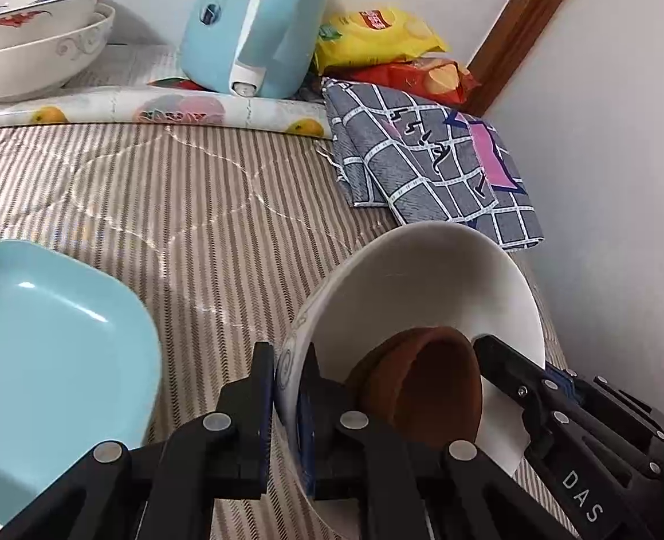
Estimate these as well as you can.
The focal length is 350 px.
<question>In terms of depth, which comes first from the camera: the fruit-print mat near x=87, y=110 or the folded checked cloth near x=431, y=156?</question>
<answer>The fruit-print mat</answer>
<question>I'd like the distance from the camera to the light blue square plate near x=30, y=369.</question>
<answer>0.133 m</answer>
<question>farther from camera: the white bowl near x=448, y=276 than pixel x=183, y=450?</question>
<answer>Yep</answer>
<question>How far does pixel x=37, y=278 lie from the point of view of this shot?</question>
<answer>0.144 m</answer>
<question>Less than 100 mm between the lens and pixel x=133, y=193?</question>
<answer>Nope</answer>
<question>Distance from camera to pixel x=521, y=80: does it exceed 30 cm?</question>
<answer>Yep</answer>
